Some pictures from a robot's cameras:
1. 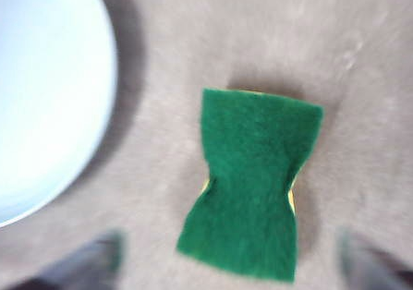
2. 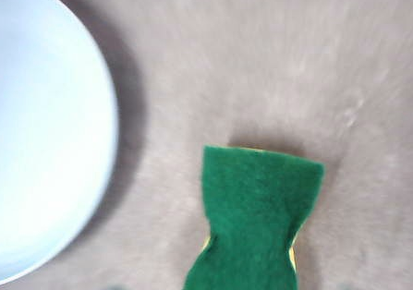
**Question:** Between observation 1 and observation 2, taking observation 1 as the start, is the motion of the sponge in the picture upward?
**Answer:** no

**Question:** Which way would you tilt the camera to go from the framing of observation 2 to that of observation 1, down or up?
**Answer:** down

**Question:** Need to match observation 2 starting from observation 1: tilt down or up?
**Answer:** up

